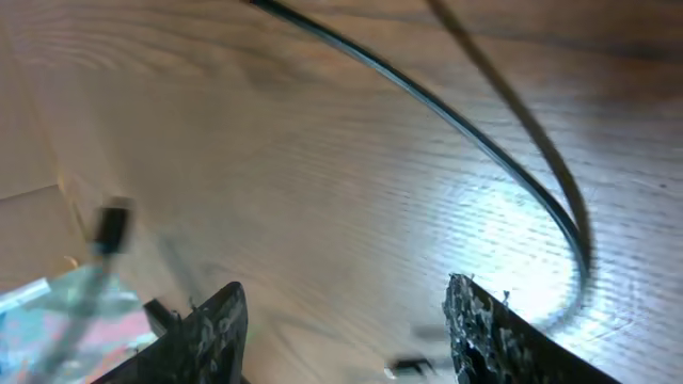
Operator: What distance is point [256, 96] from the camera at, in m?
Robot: approx. 0.222 m
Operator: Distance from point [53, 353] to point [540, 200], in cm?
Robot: approx. 112.4 cm
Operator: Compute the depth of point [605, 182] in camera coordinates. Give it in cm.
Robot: approx. 11.7 cm
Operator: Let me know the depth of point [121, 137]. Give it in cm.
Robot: approx. 41.6 cm
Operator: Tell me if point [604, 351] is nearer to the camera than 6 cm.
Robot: no
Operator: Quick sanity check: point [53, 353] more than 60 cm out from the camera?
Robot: yes
